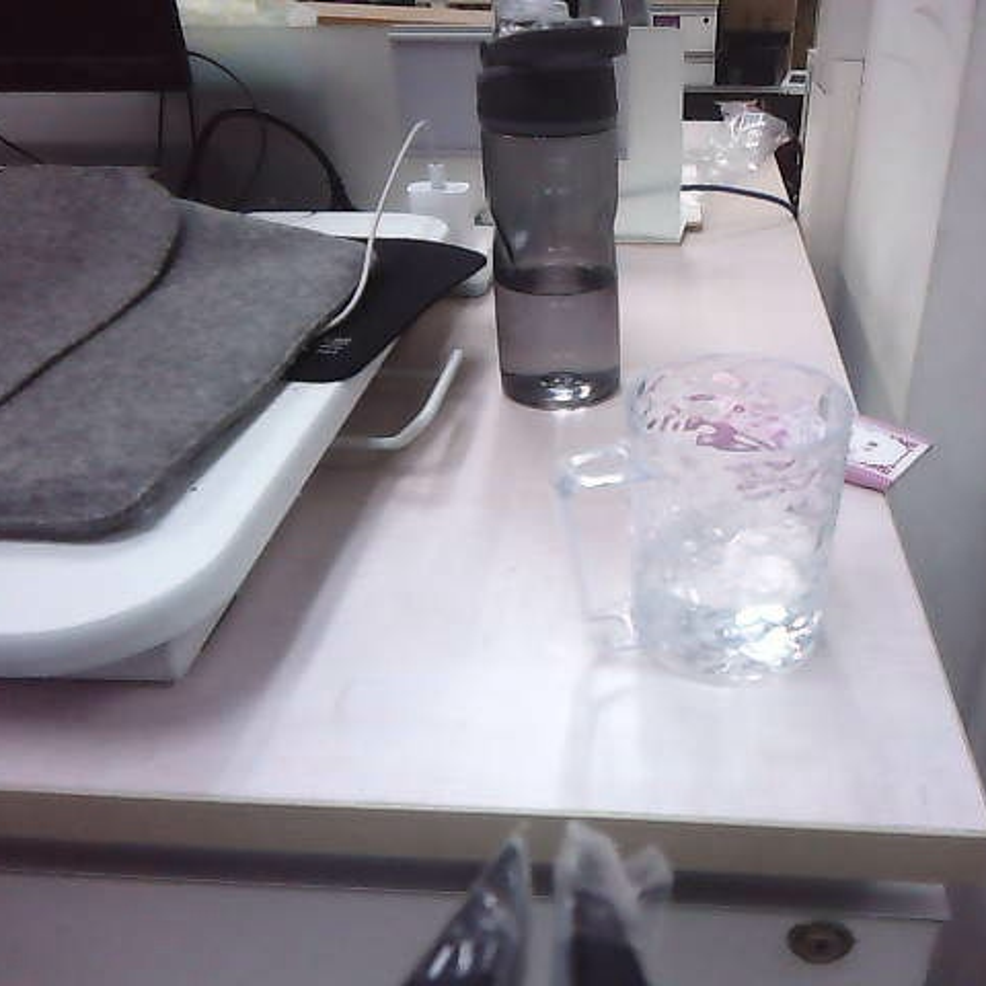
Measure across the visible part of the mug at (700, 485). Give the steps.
True span ≈ 11.6 cm
Endpoints: (674, 669), (719, 356)
Span in the image = √((719 − 674)² + (669 − 356)²) = 316 px
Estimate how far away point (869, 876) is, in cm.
29.6
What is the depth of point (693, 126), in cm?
125.3
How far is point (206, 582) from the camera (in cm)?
30.3
